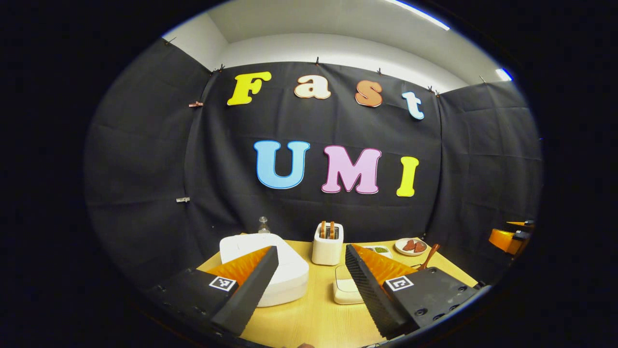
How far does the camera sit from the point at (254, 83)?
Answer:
Maybe 863mm.
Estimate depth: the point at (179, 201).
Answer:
Approximately 717mm.
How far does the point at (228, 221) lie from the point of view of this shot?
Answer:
Close to 888mm.
